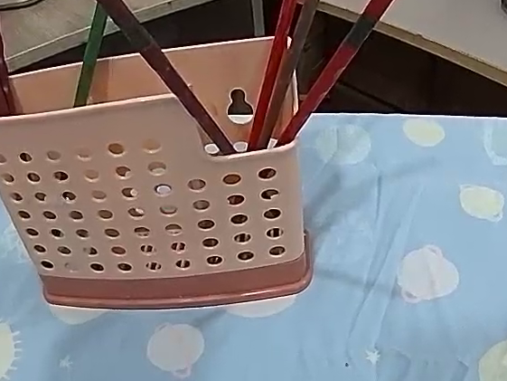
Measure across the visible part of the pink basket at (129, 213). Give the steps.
True span: about 16.0 cm
Edge pixels: (120, 57), (152, 307)
Span in the image = sqrt((152 - 120)^2 + (307 - 57)^2) = 252 px
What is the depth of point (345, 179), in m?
0.42
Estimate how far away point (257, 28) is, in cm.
82.4
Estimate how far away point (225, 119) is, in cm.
34.1
